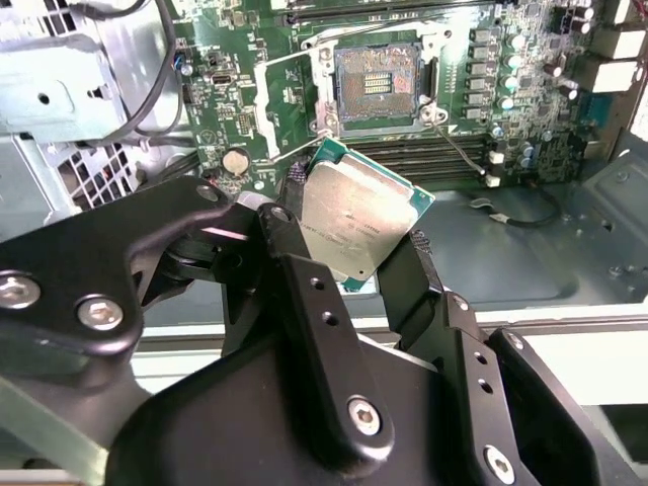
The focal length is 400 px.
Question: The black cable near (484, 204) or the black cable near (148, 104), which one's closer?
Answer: the black cable near (148, 104)

